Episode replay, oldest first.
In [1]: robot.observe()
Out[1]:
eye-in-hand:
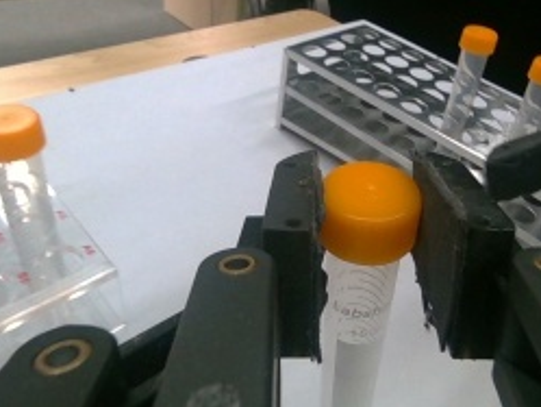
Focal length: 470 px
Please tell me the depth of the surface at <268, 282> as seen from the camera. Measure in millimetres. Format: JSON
{"estimate_mm": 68}
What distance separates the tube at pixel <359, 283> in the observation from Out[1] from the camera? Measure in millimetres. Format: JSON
{"estimate_mm": 98}
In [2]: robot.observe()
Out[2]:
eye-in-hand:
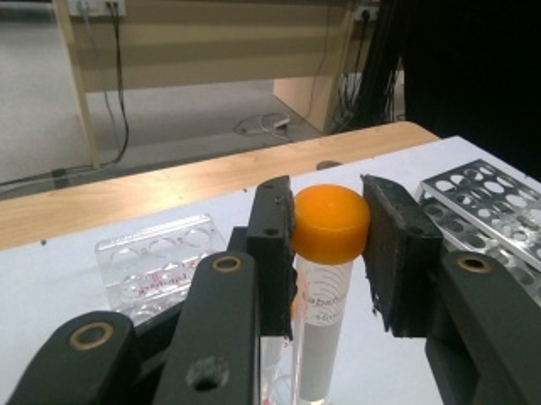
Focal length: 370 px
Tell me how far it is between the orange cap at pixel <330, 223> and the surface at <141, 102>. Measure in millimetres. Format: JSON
{"estimate_mm": 2199}
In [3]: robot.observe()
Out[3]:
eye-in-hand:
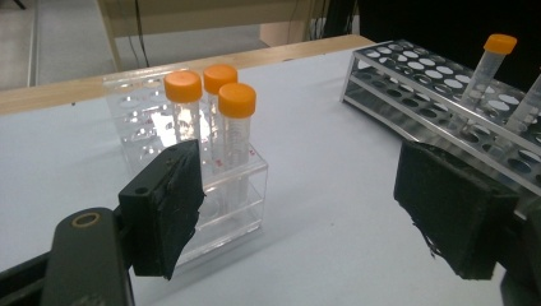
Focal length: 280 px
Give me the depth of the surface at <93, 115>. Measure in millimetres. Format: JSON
{"estimate_mm": 319}
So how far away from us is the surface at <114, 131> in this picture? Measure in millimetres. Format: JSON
{"estimate_mm": 300}
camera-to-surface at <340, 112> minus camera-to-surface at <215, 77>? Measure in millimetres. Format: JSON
{"estimate_mm": 204}
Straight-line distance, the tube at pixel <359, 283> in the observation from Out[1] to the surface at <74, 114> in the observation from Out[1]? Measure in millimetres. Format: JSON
{"estimate_mm": 348}
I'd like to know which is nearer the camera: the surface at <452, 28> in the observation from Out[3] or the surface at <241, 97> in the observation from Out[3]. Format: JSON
{"estimate": "surface at <241, 97> in the observation from Out[3]"}
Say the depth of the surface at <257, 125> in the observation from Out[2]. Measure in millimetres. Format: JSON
{"estimate_mm": 1994}
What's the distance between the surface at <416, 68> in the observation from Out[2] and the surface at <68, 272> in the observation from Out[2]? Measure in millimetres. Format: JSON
{"estimate_mm": 1436}
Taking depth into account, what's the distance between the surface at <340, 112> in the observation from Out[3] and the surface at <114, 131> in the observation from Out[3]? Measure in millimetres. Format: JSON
{"estimate_mm": 272}
